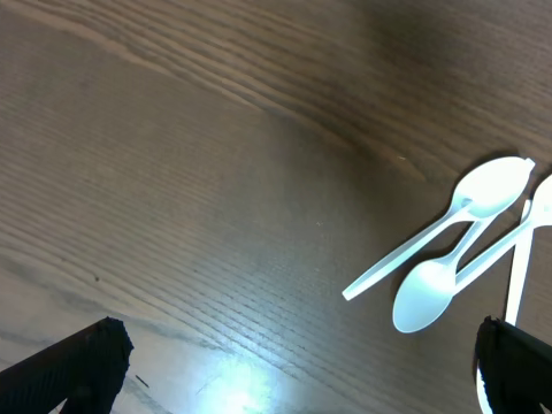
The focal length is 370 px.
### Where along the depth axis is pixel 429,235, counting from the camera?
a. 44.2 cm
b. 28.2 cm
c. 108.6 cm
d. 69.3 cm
b.

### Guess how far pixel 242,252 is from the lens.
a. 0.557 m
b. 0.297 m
b.

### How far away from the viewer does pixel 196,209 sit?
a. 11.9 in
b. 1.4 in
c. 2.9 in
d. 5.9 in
a.

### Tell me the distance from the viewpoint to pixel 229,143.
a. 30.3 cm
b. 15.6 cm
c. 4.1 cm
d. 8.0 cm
a.

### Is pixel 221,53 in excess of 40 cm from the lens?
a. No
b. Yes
a.

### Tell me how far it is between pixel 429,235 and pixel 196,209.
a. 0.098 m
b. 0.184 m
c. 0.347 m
b.

